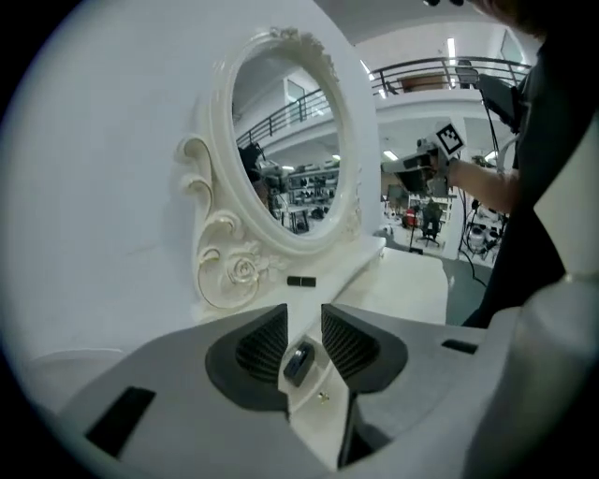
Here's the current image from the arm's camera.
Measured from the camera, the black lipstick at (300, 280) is 0.35 m away.
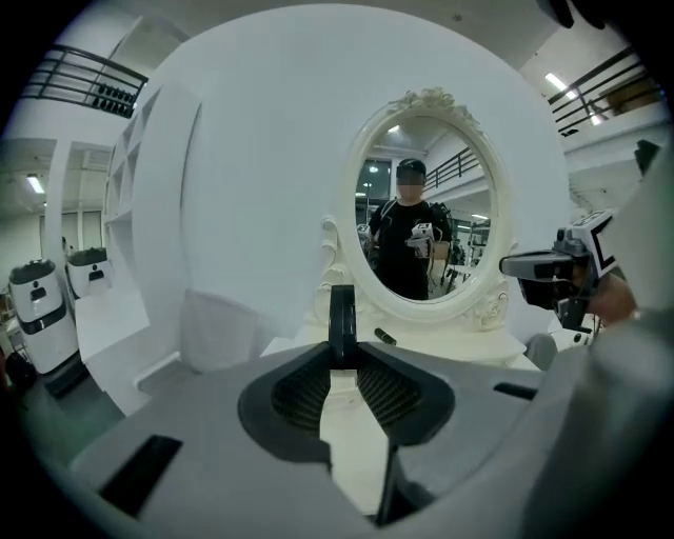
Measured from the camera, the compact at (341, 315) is 0.12 m away.
